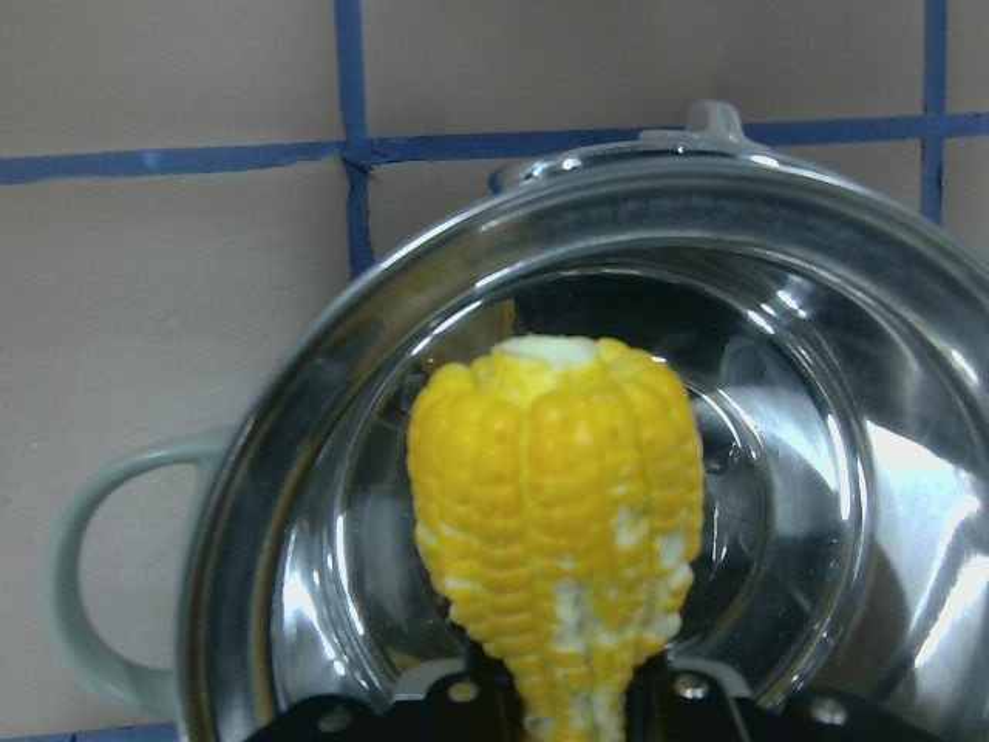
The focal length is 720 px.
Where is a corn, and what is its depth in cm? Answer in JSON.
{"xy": [558, 475], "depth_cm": 10.6}
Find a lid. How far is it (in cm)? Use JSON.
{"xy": [805, 603], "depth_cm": 26.2}
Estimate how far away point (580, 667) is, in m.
0.112
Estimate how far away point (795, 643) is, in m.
0.263
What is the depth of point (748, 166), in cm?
16.7
